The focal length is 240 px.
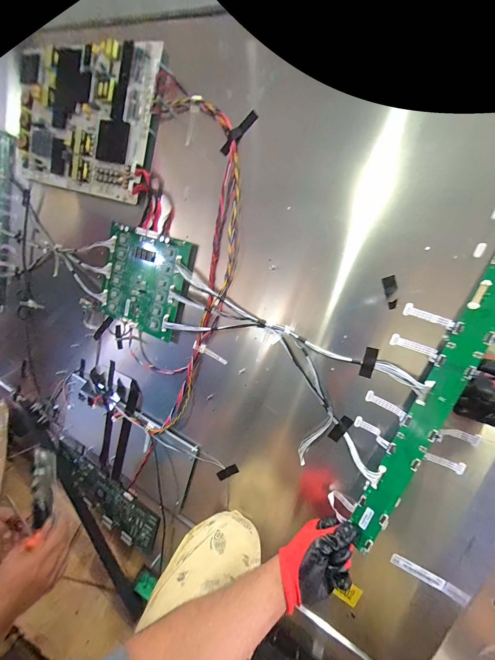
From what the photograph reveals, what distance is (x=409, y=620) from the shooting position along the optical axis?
1.405 feet

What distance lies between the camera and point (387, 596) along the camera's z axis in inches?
20.75

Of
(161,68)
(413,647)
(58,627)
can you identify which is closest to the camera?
(413,647)

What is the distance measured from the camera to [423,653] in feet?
1.234

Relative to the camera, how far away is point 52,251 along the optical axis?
69.4 cm

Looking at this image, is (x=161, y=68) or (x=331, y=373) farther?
(x=331, y=373)

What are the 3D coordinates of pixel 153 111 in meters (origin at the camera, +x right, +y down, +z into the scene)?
(-0.198, -0.461, 0.516)

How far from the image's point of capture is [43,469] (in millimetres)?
481

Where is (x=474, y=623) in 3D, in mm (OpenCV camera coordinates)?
(311, 402, 336)

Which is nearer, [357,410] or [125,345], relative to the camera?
[125,345]

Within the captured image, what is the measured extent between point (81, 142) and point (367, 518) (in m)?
0.956

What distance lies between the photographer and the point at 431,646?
36.8 cm

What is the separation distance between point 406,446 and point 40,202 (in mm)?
1094

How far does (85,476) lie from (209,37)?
45.28 inches

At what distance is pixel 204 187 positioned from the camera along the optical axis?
0.497 metres

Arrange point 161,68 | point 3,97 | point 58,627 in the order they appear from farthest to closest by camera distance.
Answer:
point 3,97, point 58,627, point 161,68

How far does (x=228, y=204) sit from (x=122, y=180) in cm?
26.9

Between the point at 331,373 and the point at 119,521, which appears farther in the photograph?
the point at 331,373

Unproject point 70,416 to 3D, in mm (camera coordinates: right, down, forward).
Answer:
(-501, 245, 692)

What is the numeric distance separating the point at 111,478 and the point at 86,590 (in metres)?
0.277

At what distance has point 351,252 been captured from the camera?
173.1 cm

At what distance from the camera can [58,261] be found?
67.4cm

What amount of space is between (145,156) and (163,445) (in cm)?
64.5
